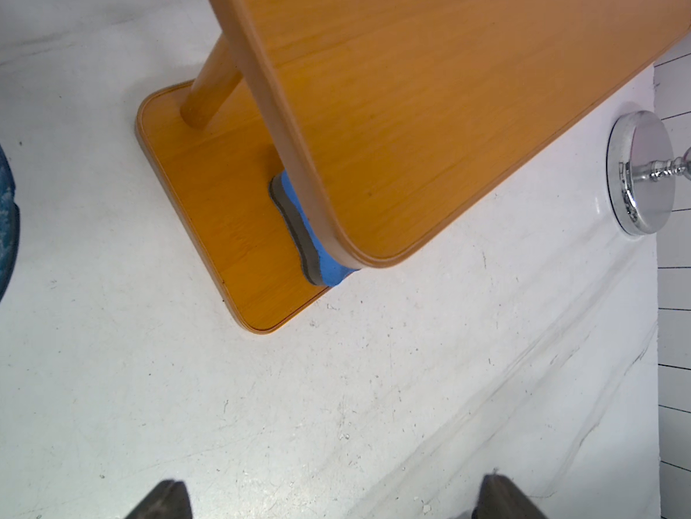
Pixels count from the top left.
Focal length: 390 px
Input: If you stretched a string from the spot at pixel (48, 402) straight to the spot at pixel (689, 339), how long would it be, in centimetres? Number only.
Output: 78
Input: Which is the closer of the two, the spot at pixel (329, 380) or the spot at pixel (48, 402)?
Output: spot at pixel (48, 402)
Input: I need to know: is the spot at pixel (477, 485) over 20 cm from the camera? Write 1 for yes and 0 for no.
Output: 1
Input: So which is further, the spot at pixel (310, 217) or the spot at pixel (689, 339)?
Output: spot at pixel (689, 339)
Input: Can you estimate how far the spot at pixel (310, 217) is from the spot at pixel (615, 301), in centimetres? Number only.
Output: 53
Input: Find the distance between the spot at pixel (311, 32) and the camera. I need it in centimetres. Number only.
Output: 10
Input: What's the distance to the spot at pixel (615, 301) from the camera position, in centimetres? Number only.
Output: 50
